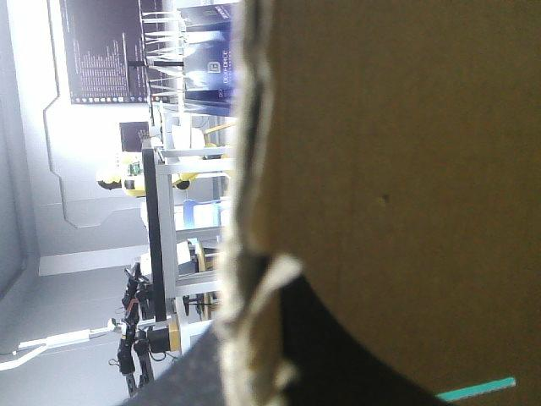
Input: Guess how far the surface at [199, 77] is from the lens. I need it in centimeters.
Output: Roughly 226.3 cm.
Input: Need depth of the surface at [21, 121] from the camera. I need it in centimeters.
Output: Roughly 347.3 cm.
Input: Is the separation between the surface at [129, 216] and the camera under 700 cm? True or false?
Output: True.
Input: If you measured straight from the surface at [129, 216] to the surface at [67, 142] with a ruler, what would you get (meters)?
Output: Roughly 0.829 m.
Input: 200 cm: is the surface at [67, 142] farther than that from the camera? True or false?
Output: True.
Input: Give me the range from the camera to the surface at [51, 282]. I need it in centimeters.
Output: Roughly 375.8 cm.
